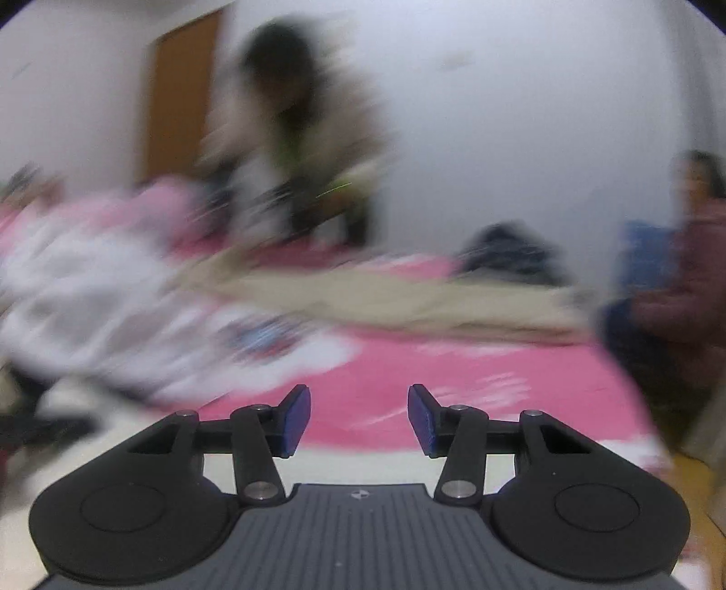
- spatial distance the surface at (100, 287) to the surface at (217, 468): 21.2 centimeters
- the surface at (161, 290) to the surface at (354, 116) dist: 65.8 centimeters
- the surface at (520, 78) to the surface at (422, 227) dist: 89.0 centimeters
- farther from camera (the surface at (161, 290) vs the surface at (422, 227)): The surface at (422, 227)
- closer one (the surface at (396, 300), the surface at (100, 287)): The surface at (100, 287)
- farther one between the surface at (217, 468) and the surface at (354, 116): The surface at (354, 116)
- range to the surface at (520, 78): 115.5 centimeters
